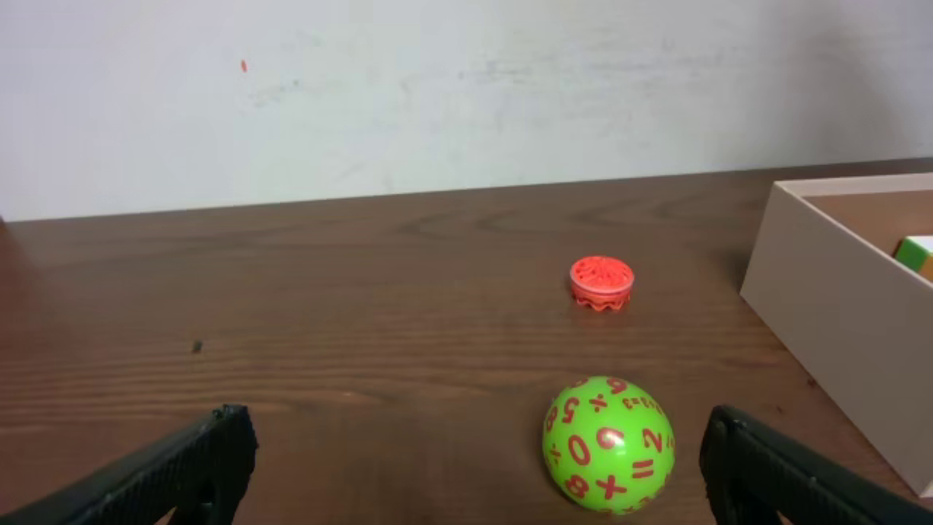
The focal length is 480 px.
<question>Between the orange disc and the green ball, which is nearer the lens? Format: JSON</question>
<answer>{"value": "green ball"}</answer>
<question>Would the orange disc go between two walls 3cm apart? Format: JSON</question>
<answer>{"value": false}</answer>
